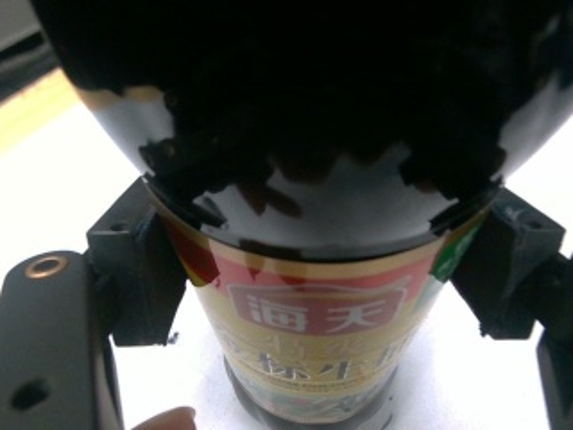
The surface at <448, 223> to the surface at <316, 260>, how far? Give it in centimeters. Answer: 2.2 cm
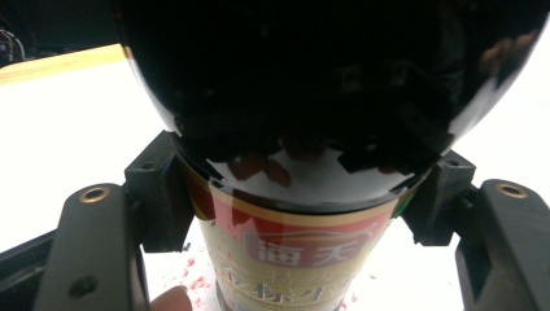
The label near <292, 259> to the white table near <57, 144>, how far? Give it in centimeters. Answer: 27.2 cm
